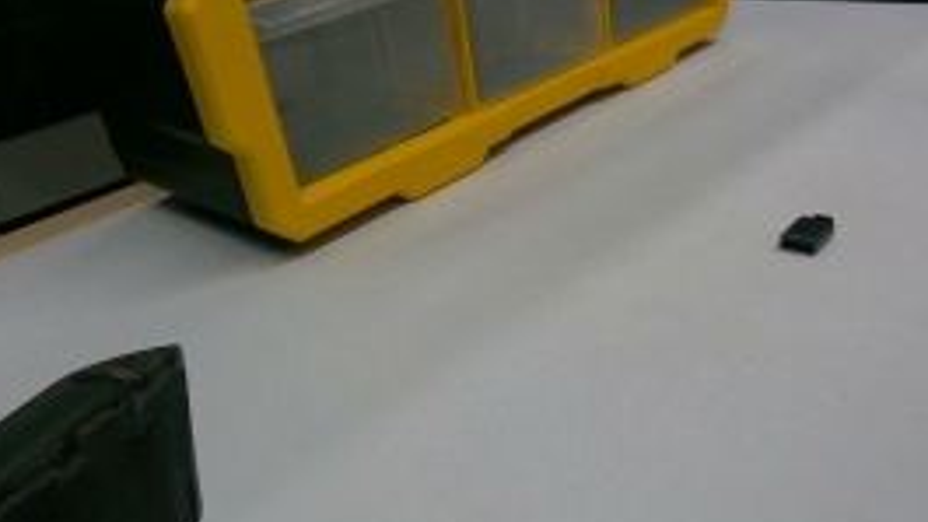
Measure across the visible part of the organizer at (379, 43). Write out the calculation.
Actual size: about 29.6 cm
Edge pixels: (117, 85), (632, 85)
Size in the image = 632 - 117 = 515 px
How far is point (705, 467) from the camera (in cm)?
20.6
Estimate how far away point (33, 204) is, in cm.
153.6
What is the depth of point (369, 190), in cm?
35.4
